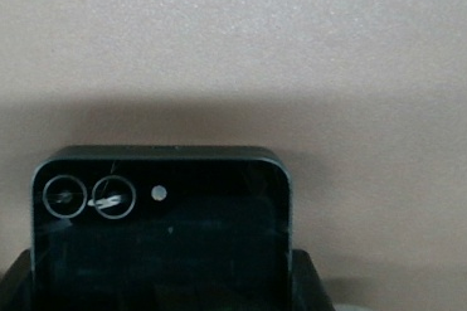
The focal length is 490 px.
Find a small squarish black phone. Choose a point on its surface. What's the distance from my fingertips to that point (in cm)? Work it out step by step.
Where the fingertips would meet: at (164, 269), depth ~ 16.4 cm
Small squarish black phone: at (161, 258), depth ~ 13.0 cm
Forward = object depth - fingertip depth = 13.0 - 16.4 = -3.4 cm
Right of the fingertips ~ 0.1 cm
Down from the fingertips ~ -1.6 cm
Distance = sqrt(forward**2 + right**2 + down**2) = sqrt((-3.4)**2 + 0.1**2 + (-1.6)**2) = 3.8 cm
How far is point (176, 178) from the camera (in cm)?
12.9
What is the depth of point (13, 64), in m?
0.14
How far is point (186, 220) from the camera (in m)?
0.13
